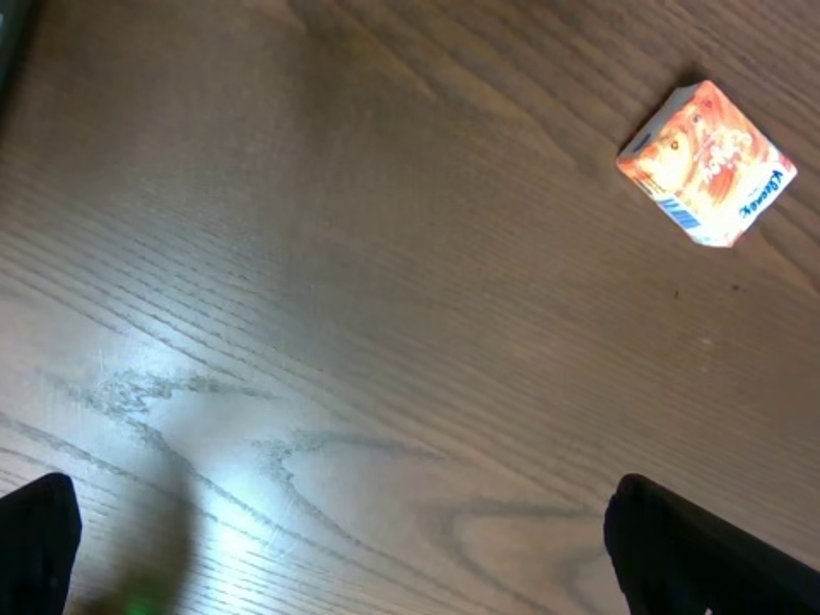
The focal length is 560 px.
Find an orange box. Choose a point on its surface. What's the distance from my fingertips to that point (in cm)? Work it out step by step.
Where the fingertips would meet: at (335, 505), depth ≈ 9.5 cm
Orange box: at (708, 163), depth ≈ 27.9 cm
Forward = object depth − fingertip depth = 27.9 − 9.5 = 18.4 cm
Right of the fingertips ≈ 18.7 cm
Down from the fingertips ≈ -10.8 cm
Distance = √(forward² + right² + down²) = √(18.4² + 18.7² + (-10.8)²) = 28.4 cm
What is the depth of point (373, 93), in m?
0.28
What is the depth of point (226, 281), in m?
0.29
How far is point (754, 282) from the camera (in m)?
0.33
